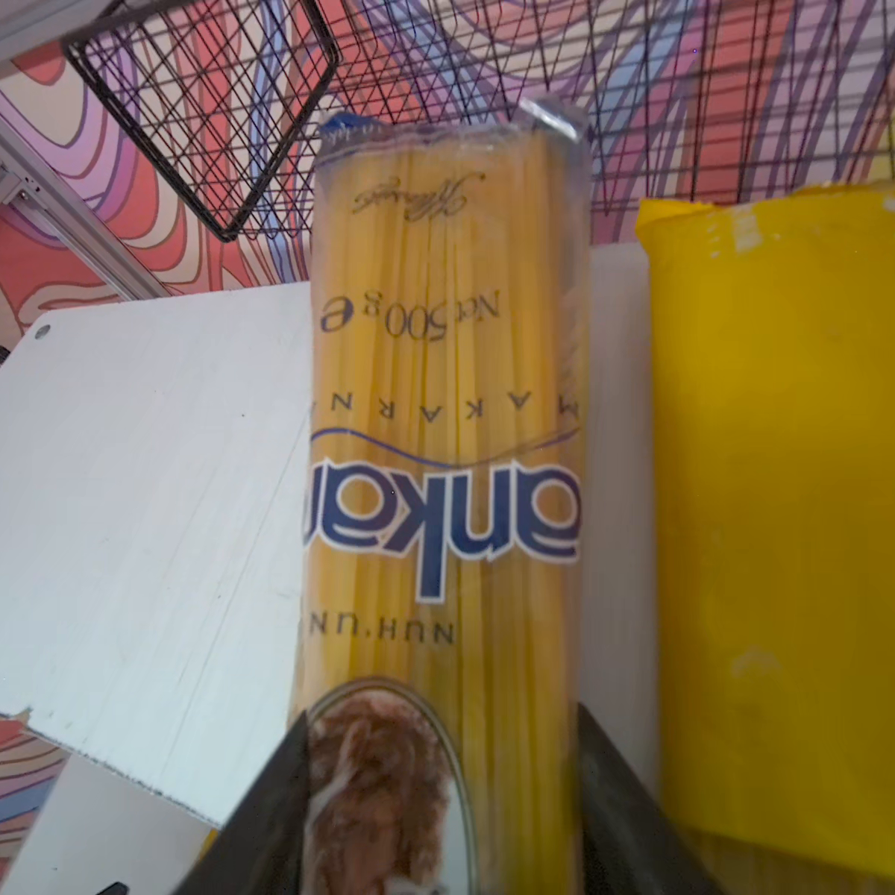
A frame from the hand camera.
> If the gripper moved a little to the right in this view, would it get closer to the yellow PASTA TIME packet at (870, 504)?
yes
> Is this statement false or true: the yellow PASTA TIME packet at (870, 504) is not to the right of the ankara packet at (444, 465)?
false
